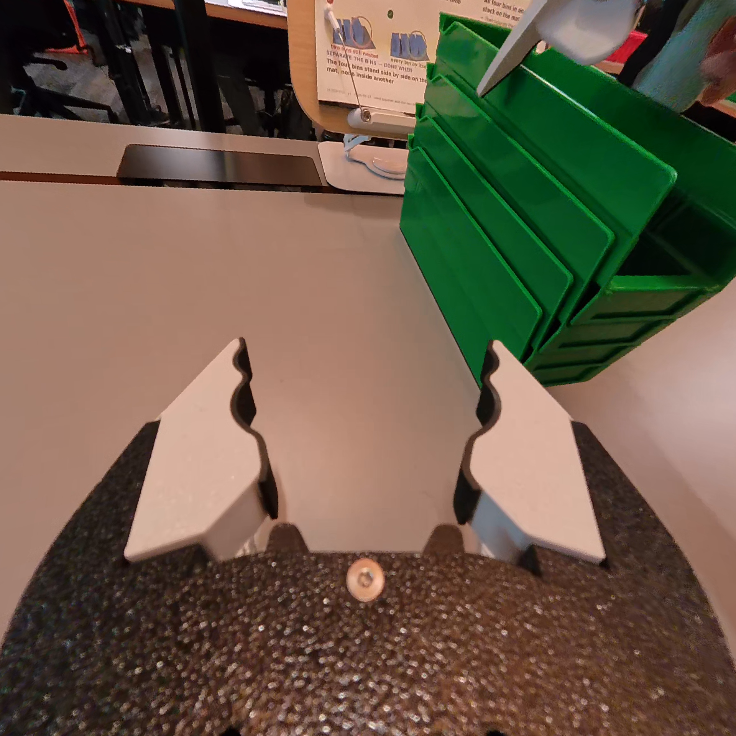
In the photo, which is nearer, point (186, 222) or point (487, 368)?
point (487, 368)

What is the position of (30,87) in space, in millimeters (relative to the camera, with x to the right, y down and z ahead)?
(-1704, -1419, 1560)

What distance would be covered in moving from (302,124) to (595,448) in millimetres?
2136

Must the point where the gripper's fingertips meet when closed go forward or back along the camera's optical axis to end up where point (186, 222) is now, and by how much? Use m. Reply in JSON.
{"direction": "forward", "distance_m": 0.197}

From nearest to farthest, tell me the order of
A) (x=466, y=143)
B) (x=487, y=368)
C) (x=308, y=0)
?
(x=487, y=368) → (x=466, y=143) → (x=308, y=0)

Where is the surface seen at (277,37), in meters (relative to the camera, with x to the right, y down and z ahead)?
(-0.358, -1.311, 1.226)

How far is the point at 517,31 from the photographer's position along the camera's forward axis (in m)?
0.179

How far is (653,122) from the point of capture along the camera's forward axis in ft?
0.668

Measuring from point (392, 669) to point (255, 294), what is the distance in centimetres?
30.7

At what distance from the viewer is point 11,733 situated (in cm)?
3.9

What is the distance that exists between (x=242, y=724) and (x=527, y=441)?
75 mm

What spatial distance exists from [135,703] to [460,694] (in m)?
0.041

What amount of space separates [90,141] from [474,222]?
1.727 feet

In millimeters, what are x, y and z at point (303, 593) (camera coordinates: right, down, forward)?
(-10, 35, 48)

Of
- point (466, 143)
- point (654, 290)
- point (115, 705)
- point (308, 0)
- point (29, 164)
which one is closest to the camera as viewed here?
point (115, 705)

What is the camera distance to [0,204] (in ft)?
1.040

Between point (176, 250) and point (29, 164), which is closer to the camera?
point (176, 250)

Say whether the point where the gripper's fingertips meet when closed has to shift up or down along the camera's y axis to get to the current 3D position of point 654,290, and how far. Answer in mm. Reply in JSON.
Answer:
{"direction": "up", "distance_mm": 28}

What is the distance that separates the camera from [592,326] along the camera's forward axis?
7.43 inches

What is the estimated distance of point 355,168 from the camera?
49.4 centimetres

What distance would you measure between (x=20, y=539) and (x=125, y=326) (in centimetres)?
15.6

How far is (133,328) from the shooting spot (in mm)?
258

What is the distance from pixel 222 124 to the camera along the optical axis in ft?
2.174

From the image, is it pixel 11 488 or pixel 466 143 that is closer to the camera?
pixel 11 488

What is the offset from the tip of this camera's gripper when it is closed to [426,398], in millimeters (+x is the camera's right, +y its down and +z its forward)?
(51, 41, 113)

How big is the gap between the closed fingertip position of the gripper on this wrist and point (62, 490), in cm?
20.4

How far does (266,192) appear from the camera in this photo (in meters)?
0.416
